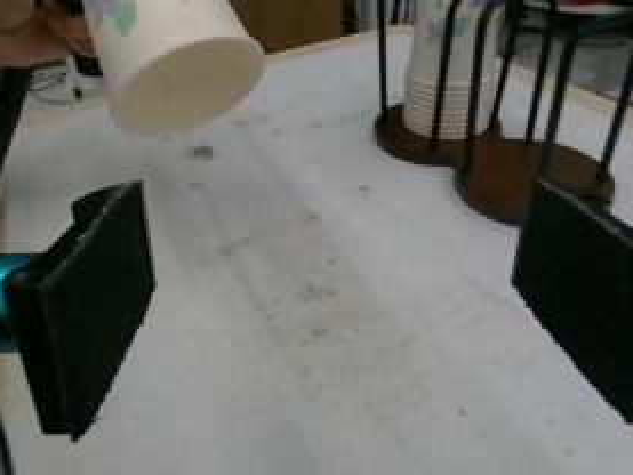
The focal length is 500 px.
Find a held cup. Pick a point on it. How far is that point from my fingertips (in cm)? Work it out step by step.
Where the fingertips would meet: pixel (333, 266), depth: about 11.2 cm
Held cup: pixel (174, 35), depth: about 18.0 cm
Ahead = object depth - fingertip depth = 18.0 - 11.2 = 6.8 cm
Right of the fingertips: about -5.2 cm
Down from the fingertips: about -8.0 cm
Total distance = sqrt(ahead^2 + right^2 + down^2) = sqrt(6.8^2 + (-5.2)^2 + (-8.0)^2) = 11.7 cm
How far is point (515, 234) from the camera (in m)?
0.32
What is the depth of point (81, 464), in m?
0.23
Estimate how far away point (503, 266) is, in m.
0.30
